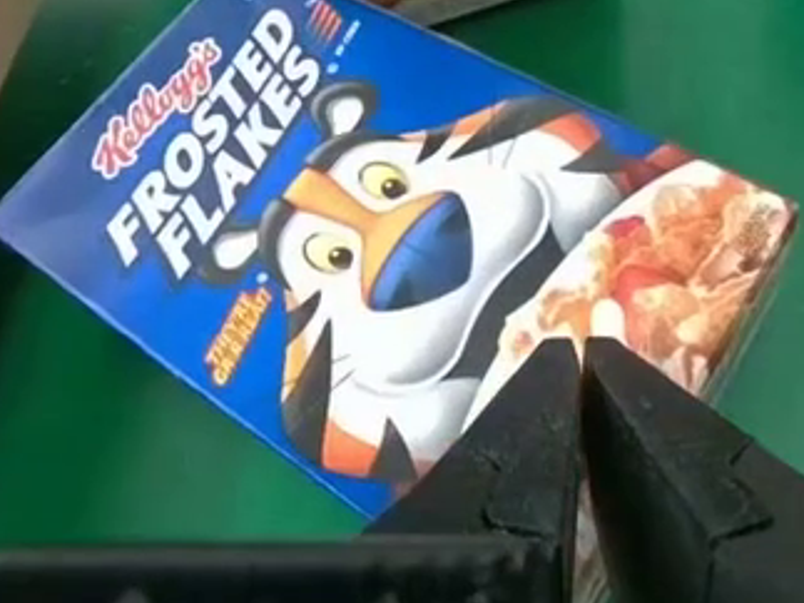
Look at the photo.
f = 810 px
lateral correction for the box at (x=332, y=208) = left
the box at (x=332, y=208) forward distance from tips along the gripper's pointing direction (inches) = 1
